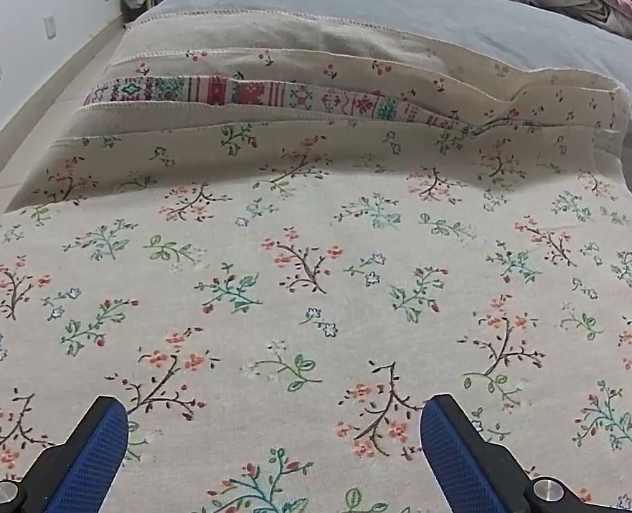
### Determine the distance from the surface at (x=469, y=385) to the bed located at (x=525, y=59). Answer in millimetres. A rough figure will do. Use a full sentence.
The Euclidean distance from the surface at (x=469, y=385) to the bed located at (x=525, y=59) measures 391 mm.

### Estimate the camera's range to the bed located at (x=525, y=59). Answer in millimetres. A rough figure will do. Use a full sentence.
The range from the camera to the bed located at (x=525, y=59) is 429 mm.

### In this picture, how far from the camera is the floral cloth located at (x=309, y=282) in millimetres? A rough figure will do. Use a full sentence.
The distance between the lens and the floral cloth located at (x=309, y=282) is 277 mm.

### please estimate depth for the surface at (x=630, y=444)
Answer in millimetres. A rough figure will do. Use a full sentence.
The estimated depth of the surface at (x=630, y=444) from the camera is 195 mm.

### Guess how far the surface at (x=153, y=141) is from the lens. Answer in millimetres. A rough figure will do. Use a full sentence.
The distance between the camera and the surface at (x=153, y=141) comes out to 326 mm.

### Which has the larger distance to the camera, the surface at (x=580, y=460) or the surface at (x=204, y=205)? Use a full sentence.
Given the surface at (x=580, y=460) and the surface at (x=204, y=205), the farther one from the lens is the surface at (x=204, y=205).

